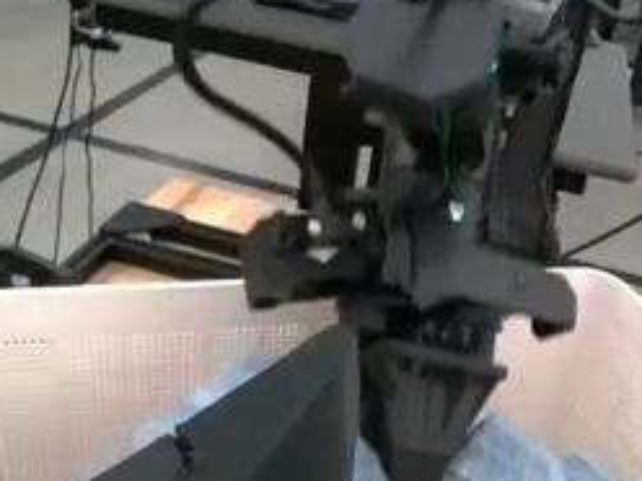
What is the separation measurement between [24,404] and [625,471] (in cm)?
32.8

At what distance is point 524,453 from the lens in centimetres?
38.8

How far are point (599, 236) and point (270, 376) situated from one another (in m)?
2.983

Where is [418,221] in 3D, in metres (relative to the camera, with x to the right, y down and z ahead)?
(0.043, -0.008, 0.359)

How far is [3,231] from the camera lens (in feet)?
8.507

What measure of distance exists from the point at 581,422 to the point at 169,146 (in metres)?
2.819

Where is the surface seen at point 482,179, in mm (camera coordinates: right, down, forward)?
(74, -27, 372)

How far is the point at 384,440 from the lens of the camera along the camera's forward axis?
364mm

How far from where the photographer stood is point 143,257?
83.7 centimetres

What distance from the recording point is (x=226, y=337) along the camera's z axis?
1.503 feet

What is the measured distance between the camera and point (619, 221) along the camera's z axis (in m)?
3.026

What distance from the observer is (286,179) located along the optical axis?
306.4 cm

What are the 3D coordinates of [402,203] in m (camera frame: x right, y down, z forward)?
(0.037, -0.016, 0.365)

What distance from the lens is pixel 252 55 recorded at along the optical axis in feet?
3.646

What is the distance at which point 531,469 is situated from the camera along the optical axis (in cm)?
38.3

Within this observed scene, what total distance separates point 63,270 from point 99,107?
2763mm

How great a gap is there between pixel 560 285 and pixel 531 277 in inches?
0.47
